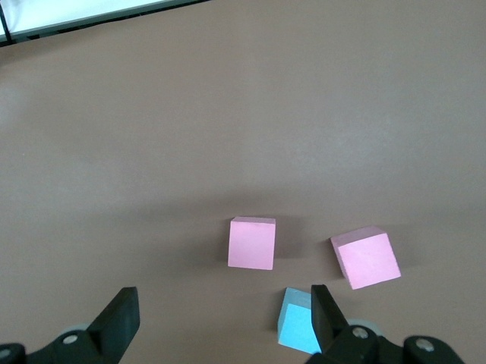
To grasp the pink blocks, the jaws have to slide right.
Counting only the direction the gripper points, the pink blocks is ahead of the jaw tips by 0.221 m.
